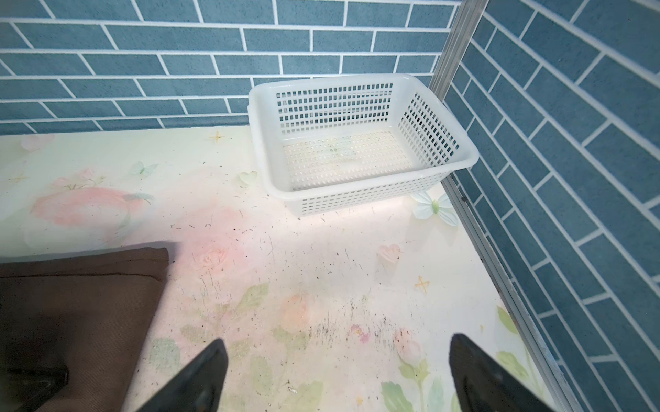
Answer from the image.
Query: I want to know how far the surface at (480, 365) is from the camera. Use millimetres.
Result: 75
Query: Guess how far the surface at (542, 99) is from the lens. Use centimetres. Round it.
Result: 34
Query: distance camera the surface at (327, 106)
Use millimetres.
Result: 495
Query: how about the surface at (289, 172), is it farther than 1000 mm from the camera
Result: no
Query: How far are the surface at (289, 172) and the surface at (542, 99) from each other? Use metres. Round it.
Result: 0.43
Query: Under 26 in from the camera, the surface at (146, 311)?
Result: yes
